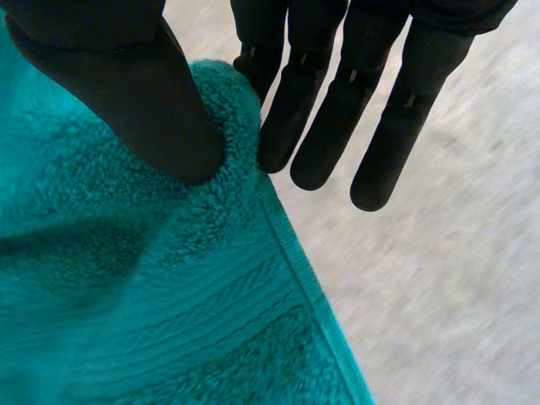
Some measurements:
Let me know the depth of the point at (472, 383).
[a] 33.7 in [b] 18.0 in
[b]
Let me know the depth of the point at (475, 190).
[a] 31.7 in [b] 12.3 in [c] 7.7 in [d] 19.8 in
[d]
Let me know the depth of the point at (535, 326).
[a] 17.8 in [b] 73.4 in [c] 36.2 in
[a]
